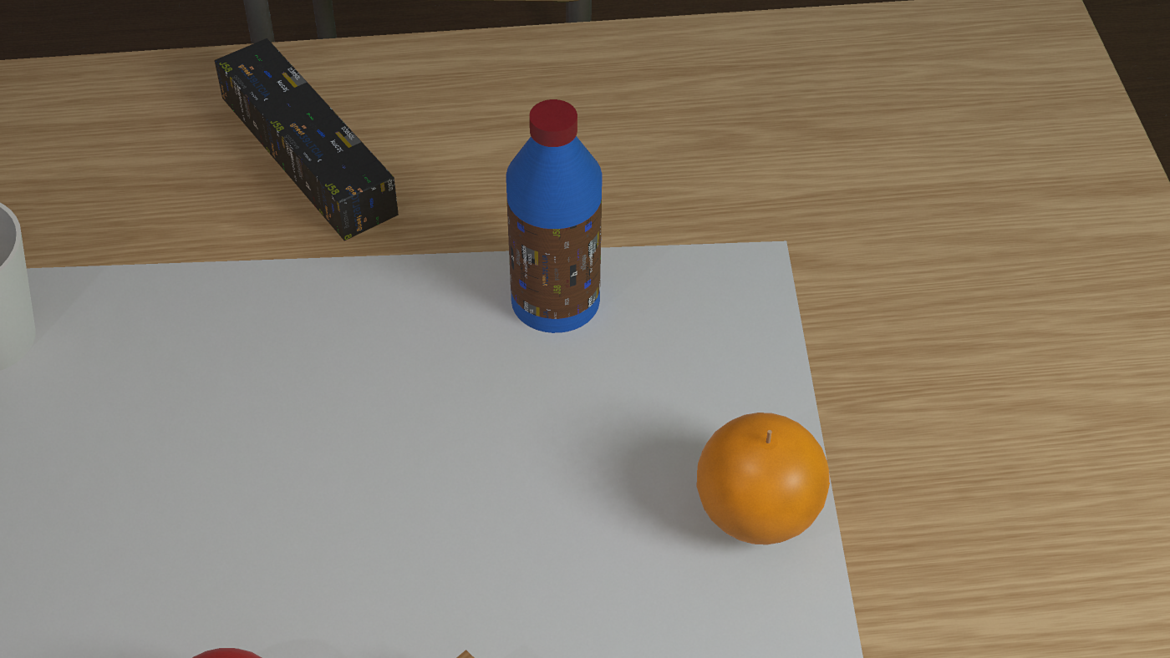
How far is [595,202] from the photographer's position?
107.6cm

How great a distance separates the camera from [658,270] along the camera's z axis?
118.9 cm

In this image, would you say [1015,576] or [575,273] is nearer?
[1015,576]

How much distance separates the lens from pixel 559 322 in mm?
1143

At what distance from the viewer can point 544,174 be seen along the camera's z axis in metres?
1.052

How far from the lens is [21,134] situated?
1.280m

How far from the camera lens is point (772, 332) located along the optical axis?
115.2 centimetres

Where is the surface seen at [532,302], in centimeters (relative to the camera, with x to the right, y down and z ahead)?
(-3.5, -1.8, 113.2)

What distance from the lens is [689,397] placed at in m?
1.115

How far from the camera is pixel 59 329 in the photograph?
3.774 feet

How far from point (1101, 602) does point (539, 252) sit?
0.413 metres

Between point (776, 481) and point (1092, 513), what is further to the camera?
point (1092, 513)

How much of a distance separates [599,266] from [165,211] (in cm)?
33.3

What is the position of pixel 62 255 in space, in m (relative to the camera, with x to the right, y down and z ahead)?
(-0.375, -0.052, 1.197)

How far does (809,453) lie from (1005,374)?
203mm

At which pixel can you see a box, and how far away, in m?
[307, 139], 1.219 m

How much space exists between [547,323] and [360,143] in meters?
0.204

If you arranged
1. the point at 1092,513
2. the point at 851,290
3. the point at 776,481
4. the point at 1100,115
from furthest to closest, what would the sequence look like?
the point at 1100,115
the point at 851,290
the point at 1092,513
the point at 776,481
